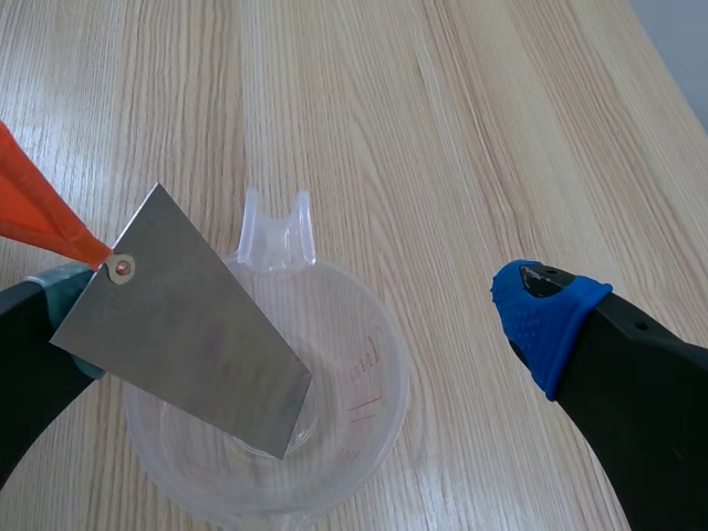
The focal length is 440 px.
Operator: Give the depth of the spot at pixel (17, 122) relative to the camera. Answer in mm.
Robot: Around 267 mm
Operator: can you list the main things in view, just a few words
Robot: metal scraper, clear plastic container, gripper fingers, wooden table
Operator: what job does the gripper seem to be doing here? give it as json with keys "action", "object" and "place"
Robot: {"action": "holding over or putting in", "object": "flat metal scraper", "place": "clear plastic container"}
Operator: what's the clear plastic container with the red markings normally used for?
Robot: it's normally used for measuring and pouring liquids or ingredients.
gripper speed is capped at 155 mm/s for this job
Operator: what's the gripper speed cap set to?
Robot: 155 mm/s
